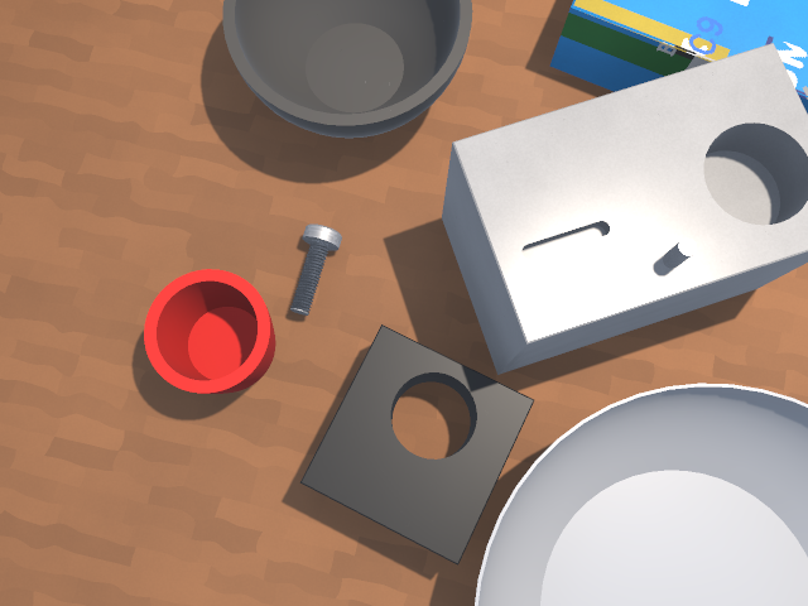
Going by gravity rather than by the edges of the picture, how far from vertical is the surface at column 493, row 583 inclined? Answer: about 29 degrees
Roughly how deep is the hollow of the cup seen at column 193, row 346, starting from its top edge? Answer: about 3.0 cm
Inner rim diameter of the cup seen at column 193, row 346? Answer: about 3.6 cm
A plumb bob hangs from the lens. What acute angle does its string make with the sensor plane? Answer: about 78 degrees
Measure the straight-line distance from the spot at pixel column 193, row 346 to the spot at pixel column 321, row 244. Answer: about 6.5 cm
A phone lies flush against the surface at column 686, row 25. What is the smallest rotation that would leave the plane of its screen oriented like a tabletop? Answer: about 0 degrees
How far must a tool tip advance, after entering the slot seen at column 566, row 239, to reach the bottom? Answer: about 0.5 cm
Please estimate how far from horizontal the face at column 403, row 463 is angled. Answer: about 0 degrees
